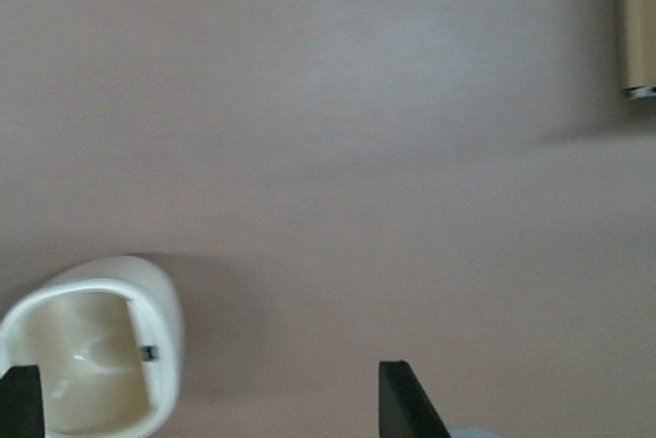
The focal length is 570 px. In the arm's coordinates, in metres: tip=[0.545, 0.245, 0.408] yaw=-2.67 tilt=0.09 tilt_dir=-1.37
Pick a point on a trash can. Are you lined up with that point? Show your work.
Trash can: at (95, 355)
Going straight down, the gripper lands at: (234, 199)
Gap right in the image ≈ -0.121 m
Gap up in the image ≈ -0.123 m
Image right, in the arm's axes = (cos(yaw), sin(yaw)) = (cos(-2.67), sin(-2.67)) = (-0.891, -0.454)
Image up, in the arm's axes = (-sin(yaw), cos(yaw)) = (0.454, -0.891)
Move = gap right · image right + gap up · image up = -0.121 · (-0.891, -0.454) + (-0.123) · (0.454, -0.891) = (0.052, 0.165) m
Target = tip + move = (0.545, 0.245) + (0.052, 0.165) = (0.597, 0.410) m
Distance to move = √(0.052² + 0.165²) = 0.173 m
Lined up (within 0.02 m)? 0.173 ≥ 0.02, so no
